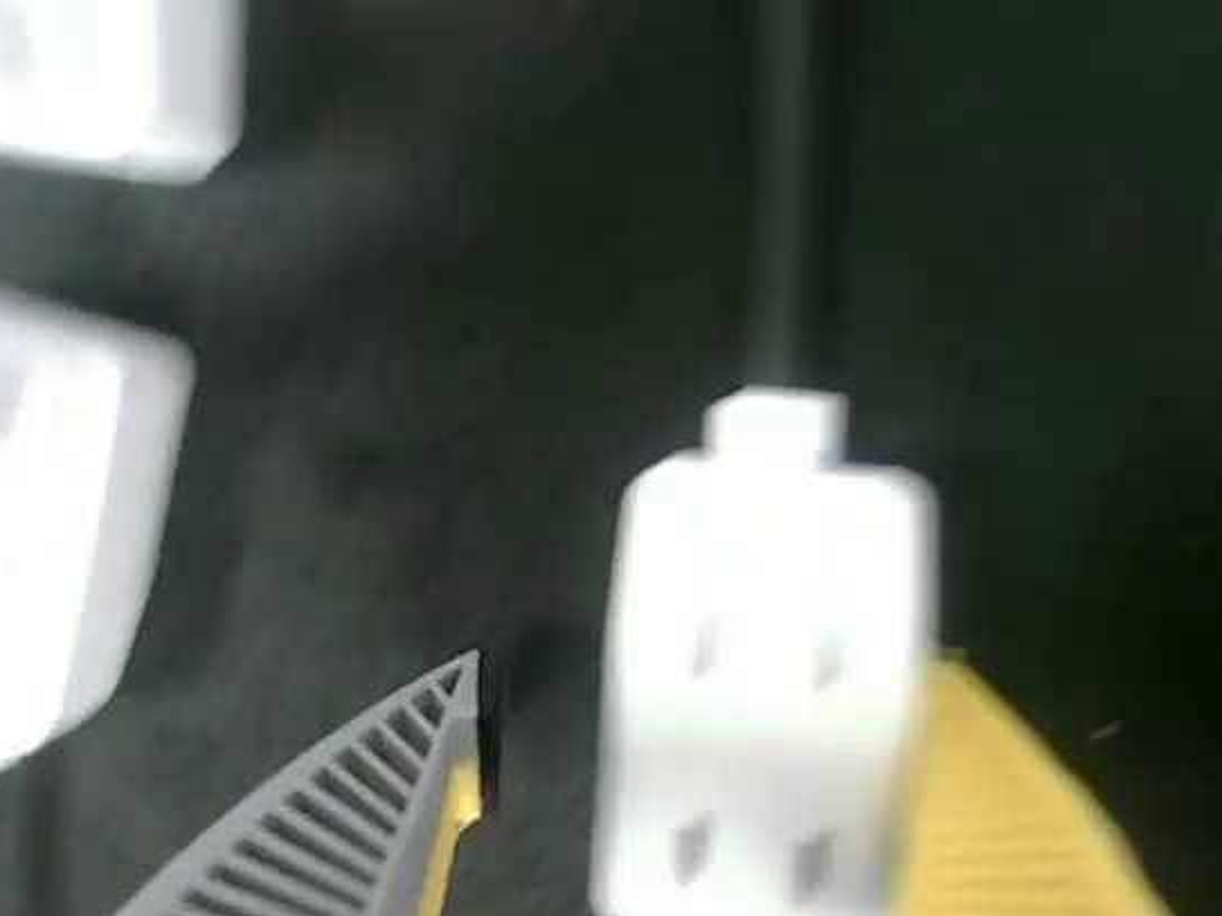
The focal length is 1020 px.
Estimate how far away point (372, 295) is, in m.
0.117
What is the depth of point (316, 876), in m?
0.089
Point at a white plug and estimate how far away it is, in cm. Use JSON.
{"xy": [124, 88], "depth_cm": 9.8}
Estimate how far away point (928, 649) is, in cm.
11.6
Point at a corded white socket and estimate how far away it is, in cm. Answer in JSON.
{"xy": [14, 421], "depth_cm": 10.0}
